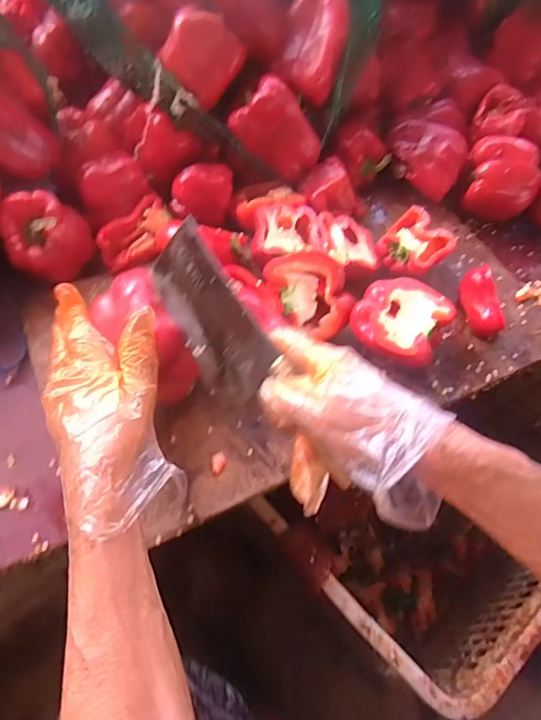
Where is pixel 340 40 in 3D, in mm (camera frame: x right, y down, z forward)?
(82, -375, 567)

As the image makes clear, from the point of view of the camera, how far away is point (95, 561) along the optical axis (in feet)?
0.983

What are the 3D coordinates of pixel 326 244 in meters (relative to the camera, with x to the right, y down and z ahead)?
(0.063, -0.130, 0.546)

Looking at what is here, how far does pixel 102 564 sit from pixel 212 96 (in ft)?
1.626

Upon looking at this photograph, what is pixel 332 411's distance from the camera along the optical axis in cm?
30.1

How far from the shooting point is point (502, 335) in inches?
21.07

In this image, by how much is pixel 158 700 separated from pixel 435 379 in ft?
1.208

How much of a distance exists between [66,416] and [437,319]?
1.158ft

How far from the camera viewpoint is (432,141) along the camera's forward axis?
610 mm

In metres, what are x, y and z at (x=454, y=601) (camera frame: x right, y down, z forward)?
(0.258, 0.338, 0.687)

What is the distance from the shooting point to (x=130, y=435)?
13.28 inches

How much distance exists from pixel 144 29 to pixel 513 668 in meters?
0.765

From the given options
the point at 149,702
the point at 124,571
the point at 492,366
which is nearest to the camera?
the point at 149,702

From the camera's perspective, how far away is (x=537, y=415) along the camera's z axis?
81.9 centimetres

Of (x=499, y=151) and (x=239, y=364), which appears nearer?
(x=239, y=364)

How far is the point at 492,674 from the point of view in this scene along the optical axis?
453 millimetres

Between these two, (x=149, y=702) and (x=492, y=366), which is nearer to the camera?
(x=149, y=702)

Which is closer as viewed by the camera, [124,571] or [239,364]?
[124,571]

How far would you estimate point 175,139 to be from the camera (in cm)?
57.3

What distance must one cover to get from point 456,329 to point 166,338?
12.60 inches

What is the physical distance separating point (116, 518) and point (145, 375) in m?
0.101

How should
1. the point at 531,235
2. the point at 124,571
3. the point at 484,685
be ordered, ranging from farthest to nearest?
the point at 531,235, the point at 484,685, the point at 124,571

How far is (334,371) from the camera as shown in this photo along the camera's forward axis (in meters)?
0.311
